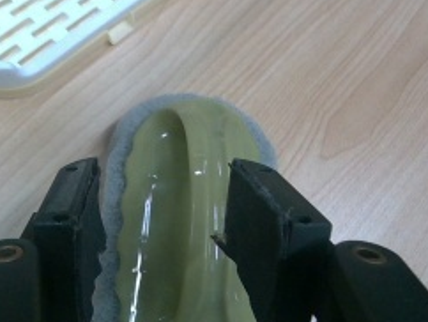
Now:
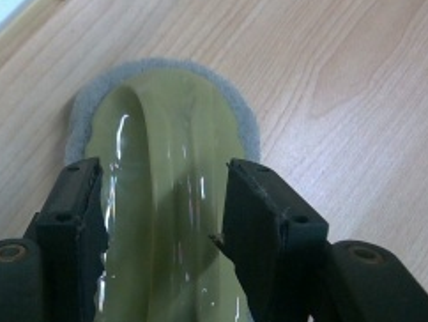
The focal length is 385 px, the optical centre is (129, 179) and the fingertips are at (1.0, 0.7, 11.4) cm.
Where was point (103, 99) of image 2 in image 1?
[144, 121]
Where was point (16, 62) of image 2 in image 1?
[66, 91]
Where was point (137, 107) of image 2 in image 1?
[177, 125]
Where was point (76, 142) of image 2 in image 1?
[118, 156]
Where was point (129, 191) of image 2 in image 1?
[165, 199]
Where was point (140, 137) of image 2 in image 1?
[178, 152]
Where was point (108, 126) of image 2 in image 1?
[148, 142]
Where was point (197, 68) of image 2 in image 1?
[224, 104]
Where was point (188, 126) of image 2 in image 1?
[220, 140]
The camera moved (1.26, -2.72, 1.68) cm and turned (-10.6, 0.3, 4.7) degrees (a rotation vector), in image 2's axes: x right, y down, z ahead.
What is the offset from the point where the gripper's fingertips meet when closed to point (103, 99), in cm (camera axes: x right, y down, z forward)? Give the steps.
In image 1: (144, 121)
Lens distortion: small
Corrected for the turn = (144, 121) rotated by (10.6, -0.3, -4.7) degrees = (135, 44)
Parallax in y = 44 - 99 = -55 px
Pixels from centre = 44 - 179 = -135 px
Depth = (focal length * move down - pixels from centre * move ahead) / parallax = (385 * (-2.72) - (-135) * 1.68) / (-55) = (-1047.2 - (-226.8)) / (-55) = -820.4 / (-55) = 14.9 cm
Right of the camera = (x - centre x) * depth / focal length = (103 - 129) * 14.9 / 385 = -1.0 cm
Down from the camera = (y - centre y) * depth / focal length = (99 - 179) * 14.9 / 385 = -3.1 cm
Offset = (right, down, depth) - fingertips = (-1.0, -3.1, 14.9) - (1.0, 0.7, 11.4) = (-2.0, -3.8, 3.5) cm
Between the fingers? no
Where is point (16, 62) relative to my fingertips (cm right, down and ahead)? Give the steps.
In image 1: (66, 91)
Lens distortion: small
Corrected for the turn = (66, 91) rotated by (10.6, -0.3, -4.7) degrees = (50, 18)
Parallax in y = 18 - 62 = -44 px
Pixels from centre = 18 - 179 = -161 px
Depth = (focal length * move down - pixels from centre * move ahead) / parallax = (385 * (-2.72) - (-161) * 1.68) / (-44) = (-1047.2 - (-270.48)) / (-44) = -776.72 / (-44) = 17.7 cm
Right of the camera = (x - centre x) * depth / focal length = (16 - 129) * 17.7 / 385 = -5.2 cm
Down from the camera = (y - centre y) * depth / focal length = (62 - 179) * 17.7 / 385 = -5.4 cm
Offset = (right, down, depth) - fingertips = (-5.2, -5.4, 17.7) - (1.0, 0.7, 11.4) = (-6.2, -6.1, 6.3) cm
Between the fingers? no
